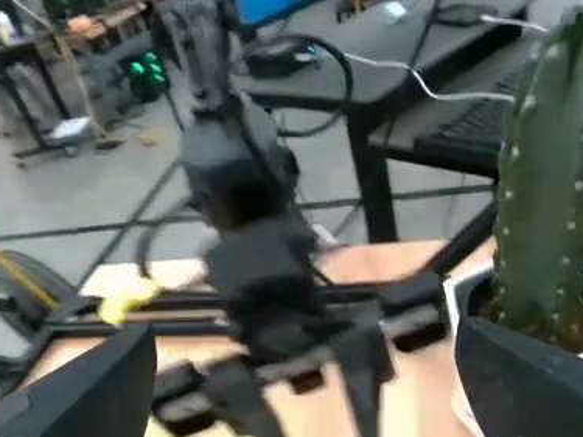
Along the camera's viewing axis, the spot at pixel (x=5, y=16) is 12 ft out.
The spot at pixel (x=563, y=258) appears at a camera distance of 1 ft.
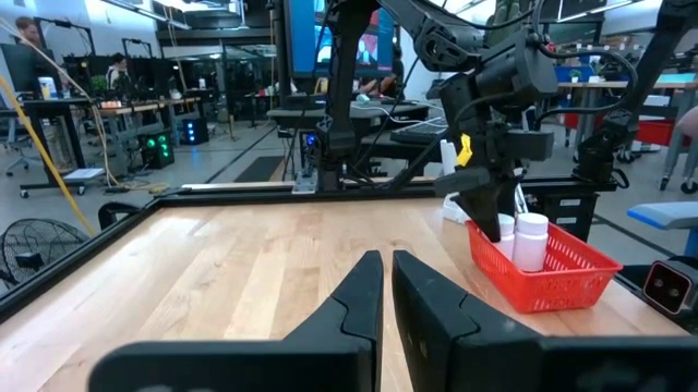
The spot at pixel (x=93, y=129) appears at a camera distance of 13 ft.
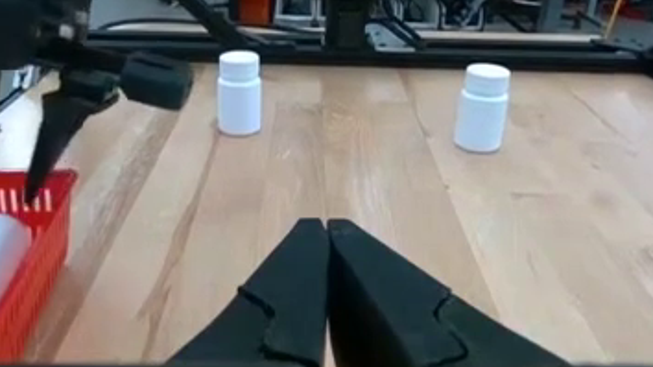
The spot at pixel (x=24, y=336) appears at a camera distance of 1 ft.
